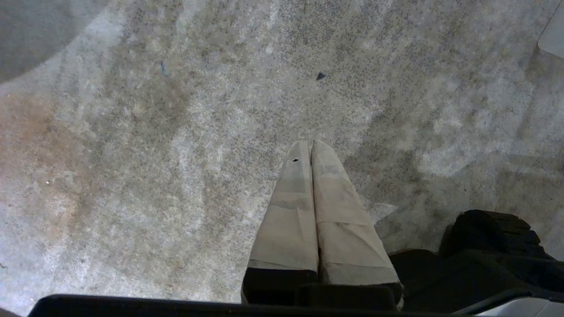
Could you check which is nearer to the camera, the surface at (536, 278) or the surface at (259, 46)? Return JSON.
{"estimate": "surface at (536, 278)"}

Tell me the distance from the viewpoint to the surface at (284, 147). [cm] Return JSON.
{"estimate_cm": 48.3}

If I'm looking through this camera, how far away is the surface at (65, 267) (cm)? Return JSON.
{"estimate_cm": 56.6}

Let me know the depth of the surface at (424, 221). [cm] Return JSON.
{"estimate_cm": 51.3}

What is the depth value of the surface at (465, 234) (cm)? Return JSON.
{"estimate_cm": 47.1}

